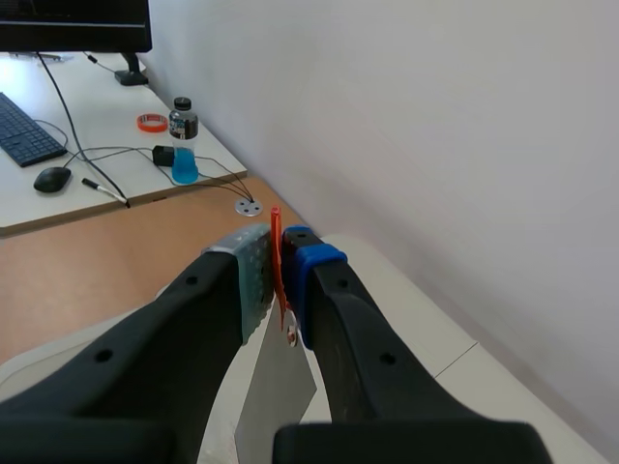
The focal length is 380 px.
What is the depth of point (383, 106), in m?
0.689
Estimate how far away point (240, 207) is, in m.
0.997
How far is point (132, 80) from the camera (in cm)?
138.9
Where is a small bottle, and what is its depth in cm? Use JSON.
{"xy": [184, 120], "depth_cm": 90.4}
